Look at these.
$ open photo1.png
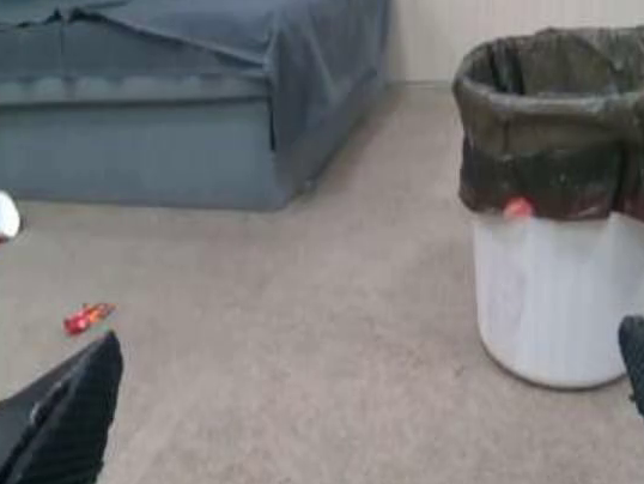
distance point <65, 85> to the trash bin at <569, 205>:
110.9 cm.
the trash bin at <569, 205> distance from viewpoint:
59.1 cm.
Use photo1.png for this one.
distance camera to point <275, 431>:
67.9 cm.
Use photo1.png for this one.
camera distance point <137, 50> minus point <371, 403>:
50.1 cm.
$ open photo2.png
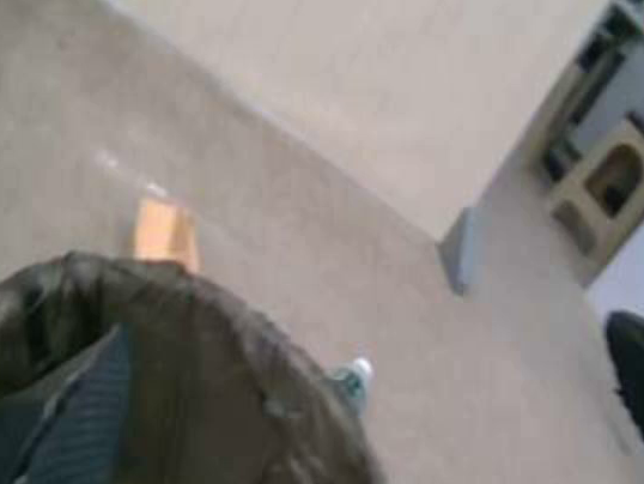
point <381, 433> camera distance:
88.6 cm.
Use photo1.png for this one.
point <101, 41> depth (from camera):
122.8 cm.
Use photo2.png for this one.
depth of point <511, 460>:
107.1 cm.
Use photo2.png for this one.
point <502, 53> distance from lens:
138.5 cm.
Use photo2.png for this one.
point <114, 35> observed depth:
123.0 cm.
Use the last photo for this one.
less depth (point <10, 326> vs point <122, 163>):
Point <10, 326>.
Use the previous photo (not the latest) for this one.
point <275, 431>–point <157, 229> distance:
64.6 cm.
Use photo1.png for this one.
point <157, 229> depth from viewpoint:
122.5 cm.
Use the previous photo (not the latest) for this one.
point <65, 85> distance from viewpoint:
130.8 cm.
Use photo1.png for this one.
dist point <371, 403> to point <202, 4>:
73.8 cm.
